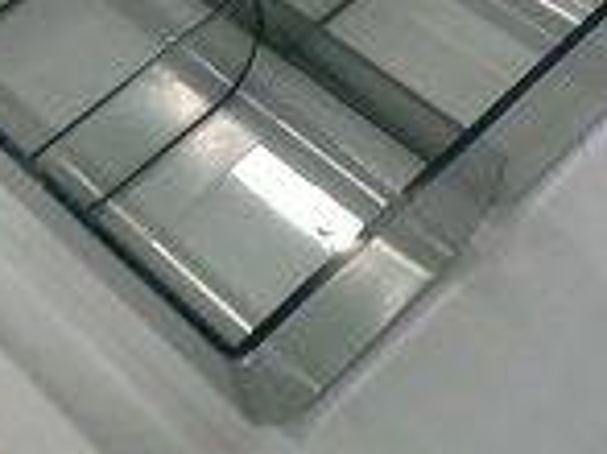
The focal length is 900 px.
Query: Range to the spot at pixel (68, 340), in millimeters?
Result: Roughly 170 millimeters.
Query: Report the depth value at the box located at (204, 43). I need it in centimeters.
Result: Roughly 20.3 centimeters.
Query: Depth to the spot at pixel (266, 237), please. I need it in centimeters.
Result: Roughly 17.8 centimeters.
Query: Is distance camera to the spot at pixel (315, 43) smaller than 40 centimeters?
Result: Yes.
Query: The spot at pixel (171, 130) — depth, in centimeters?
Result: Roughly 19.3 centimeters.
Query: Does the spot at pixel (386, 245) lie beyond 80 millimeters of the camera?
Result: Yes.
